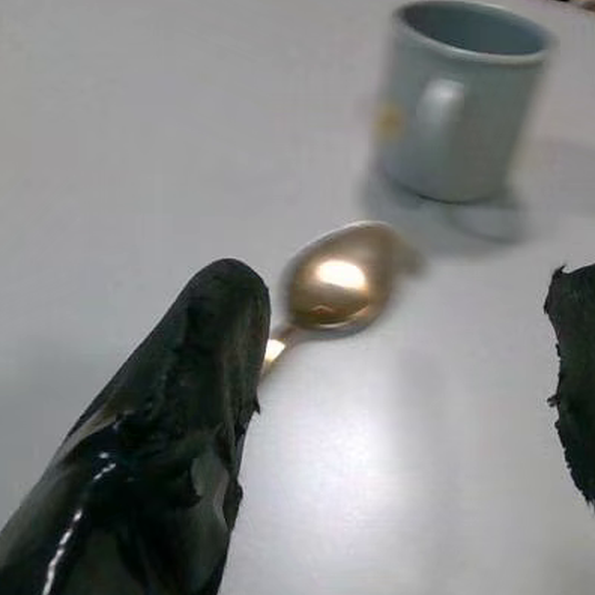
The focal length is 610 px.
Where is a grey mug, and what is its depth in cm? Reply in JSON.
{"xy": [466, 62], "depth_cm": 25.7}
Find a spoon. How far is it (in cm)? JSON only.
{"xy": [340, 280], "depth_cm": 24.2}
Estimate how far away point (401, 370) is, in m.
0.22
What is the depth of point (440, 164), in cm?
29.1
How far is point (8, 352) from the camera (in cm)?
20.9
